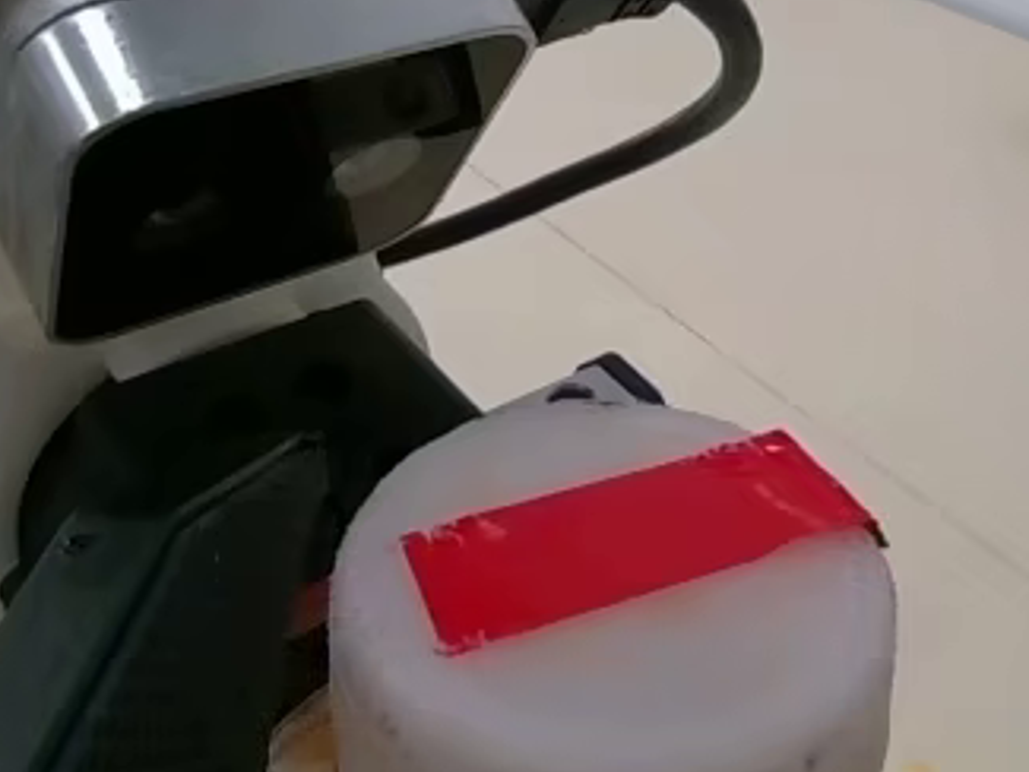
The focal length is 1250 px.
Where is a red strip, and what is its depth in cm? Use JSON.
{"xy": [520, 567], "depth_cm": 8.9}
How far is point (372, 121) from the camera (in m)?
0.107
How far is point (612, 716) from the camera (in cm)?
8.0
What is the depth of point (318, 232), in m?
0.126
